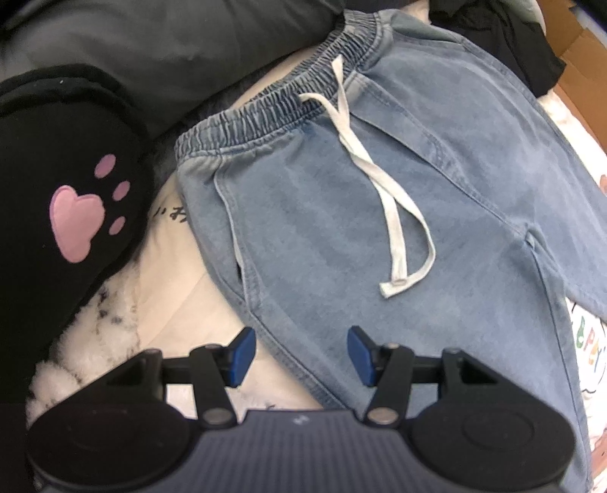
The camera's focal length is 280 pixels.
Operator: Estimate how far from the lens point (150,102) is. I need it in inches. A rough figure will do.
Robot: 8 in
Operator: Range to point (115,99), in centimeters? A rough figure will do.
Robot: 13 cm
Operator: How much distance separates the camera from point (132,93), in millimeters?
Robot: 168 mm
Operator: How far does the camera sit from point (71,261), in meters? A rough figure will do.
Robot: 0.13 m
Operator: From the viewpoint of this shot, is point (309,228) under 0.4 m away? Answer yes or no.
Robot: yes
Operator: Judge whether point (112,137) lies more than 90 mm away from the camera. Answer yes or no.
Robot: yes
